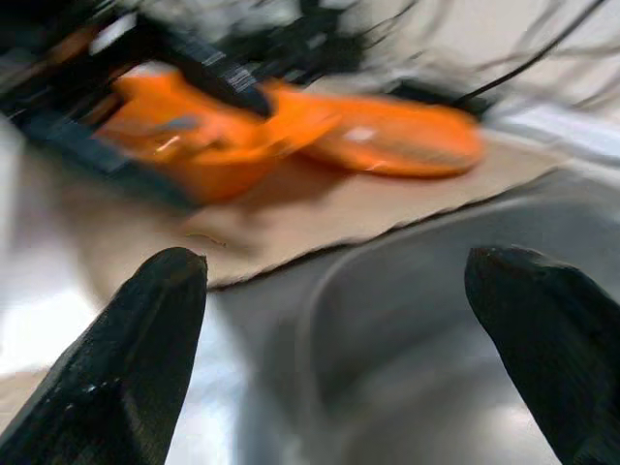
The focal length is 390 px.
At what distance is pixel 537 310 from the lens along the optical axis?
73mm

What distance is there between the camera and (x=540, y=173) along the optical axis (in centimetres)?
35.6

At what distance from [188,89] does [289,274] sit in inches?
4.33

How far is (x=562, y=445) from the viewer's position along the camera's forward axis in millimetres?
68

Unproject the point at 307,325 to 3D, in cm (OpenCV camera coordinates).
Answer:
(-0.1, 4.5, 18.1)

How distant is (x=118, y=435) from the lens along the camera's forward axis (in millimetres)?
57

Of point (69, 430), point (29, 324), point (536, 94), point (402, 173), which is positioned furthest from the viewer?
point (536, 94)

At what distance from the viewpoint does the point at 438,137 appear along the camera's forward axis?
403 mm

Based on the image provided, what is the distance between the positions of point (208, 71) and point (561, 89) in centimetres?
45.4

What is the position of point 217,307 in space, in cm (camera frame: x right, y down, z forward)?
(-4.2, 3.7, 17.8)

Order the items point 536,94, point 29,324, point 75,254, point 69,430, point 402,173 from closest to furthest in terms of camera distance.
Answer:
point 69,430, point 29,324, point 75,254, point 402,173, point 536,94

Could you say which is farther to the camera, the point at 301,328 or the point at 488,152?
the point at 488,152

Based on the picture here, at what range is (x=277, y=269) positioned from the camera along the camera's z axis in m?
0.208

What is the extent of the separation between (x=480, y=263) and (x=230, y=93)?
0.143 m

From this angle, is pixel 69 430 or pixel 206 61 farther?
pixel 206 61

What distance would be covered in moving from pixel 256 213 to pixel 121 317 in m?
0.189

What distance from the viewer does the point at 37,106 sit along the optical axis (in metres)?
0.154

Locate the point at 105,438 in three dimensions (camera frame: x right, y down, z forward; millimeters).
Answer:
(-29, 30, 55)

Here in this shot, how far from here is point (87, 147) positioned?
155mm

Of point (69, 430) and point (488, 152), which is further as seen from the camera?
point (488, 152)

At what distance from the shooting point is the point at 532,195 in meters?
0.339

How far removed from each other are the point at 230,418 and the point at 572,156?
44.8cm

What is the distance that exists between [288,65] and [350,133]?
0.296 meters
